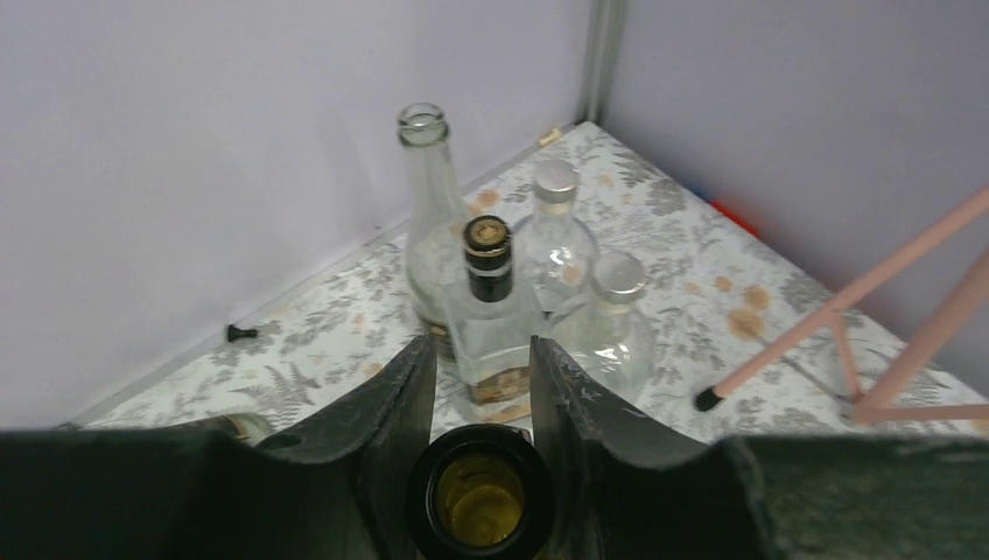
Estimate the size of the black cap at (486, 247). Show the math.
Actual span: about 3.1 cm
Edges: (485, 215), (488, 269)
Apparent span = sqrt((488 - 485)^2 + (269 - 215)^2) = 54 px
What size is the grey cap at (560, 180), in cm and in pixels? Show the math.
Actual span: about 3.1 cm
Edges: (535, 180), (579, 180)
Apparent span = 579 - 535 = 44 px
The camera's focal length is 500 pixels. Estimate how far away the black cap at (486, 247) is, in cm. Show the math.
Distance = focal length * actual span / apparent span = 500 * 3.1 / 54 = 28.7 cm
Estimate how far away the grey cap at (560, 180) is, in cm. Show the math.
Distance = focal length * actual span / apparent span = 500 * 3.1 / 44 = 35.2 cm
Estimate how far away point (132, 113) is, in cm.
38.4
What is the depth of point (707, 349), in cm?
54.0
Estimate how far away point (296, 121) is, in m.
0.478
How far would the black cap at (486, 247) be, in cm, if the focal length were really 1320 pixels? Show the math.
Distance = focal length * actual span / apparent span = 1320 * 3.1 / 54 = 75.8 cm
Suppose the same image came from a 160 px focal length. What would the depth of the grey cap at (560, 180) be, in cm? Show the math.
Distance = focal length * actual span / apparent span = 160 * 3.1 / 44 = 11.3 cm
